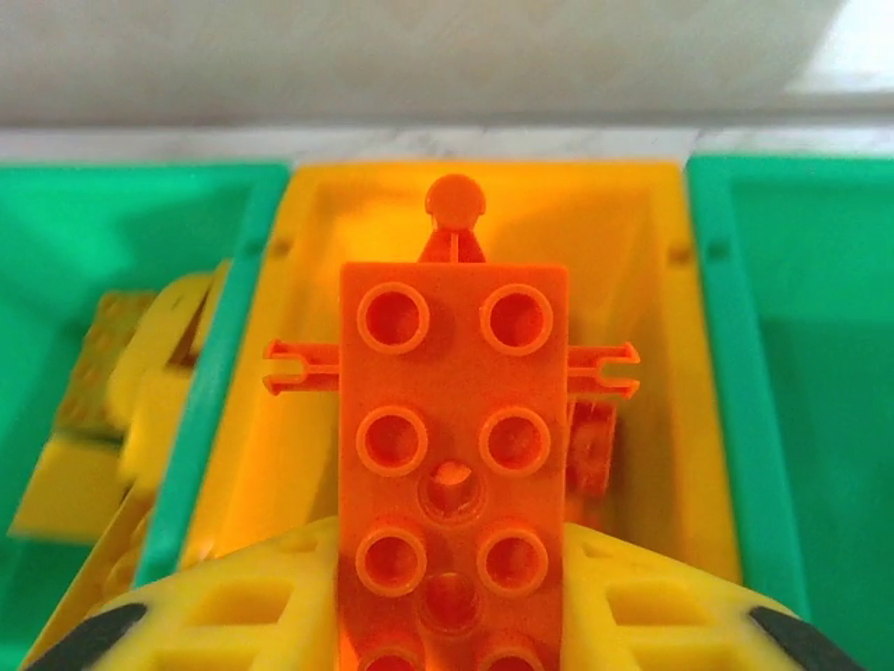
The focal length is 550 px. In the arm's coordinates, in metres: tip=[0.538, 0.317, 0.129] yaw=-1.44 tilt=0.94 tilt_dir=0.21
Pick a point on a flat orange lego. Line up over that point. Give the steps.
Flat orange lego: at (454, 420)
Where the gripper would land: (450, 552)
Error right in the picture: about 0.004 m
Error up in the picture: about 0.014 m
Picture right, in the arm's axes = (cos(yaw), sin(yaw)) = (cos(-1.44), sin(-1.44)) = (0.130, -0.991)
Picture up, in the arm's axes = (-sin(yaw), cos(yaw)) = (0.991, 0.130)
Move = error right * picture right + error up * picture up = 0.004 * (0.130, -0.991) + 0.014 * (0.991, 0.130) = (0.014, -0.002) m
New position = tip + move = (0.538, 0.317) + (0.014, -0.002) = (0.552, 0.315) m
Length of the move = sqrt(0.014^2 + (-0.002)^2) = 0.014 m
Lined up before moving (within 0.02 m)? 0.014 < 0.02, so yes
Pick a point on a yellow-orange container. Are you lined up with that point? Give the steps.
Yellow-orange container: at (636, 252)
Where the gripper would land: (450, 552)
Error right in the picture: about 0.053 m
Error up in the picture: about 0.094 m
Picture right, in the arm's axes = (cos(yaw), sin(yaw)) = (cos(-1.44), sin(-1.44)) = (0.130, -0.991)
Picture up, in the arm's axes = (-sin(yaw), cos(yaw)) = (0.991, 0.130)
Move = error right * picture right + error up * picture up = 0.053 * (0.130, -0.991) + 0.094 * (0.991, 0.130) = (0.100, -0.040) m
New position = tip + move = (0.538, 0.317) + (0.100, -0.040) = (0.638, 0.277) m
Length of the move = sqrt(0.100^2 + (-0.040)^2) = 0.108 m
Lined up (within 0.02 m)? 0.108 >= 0.02, so no
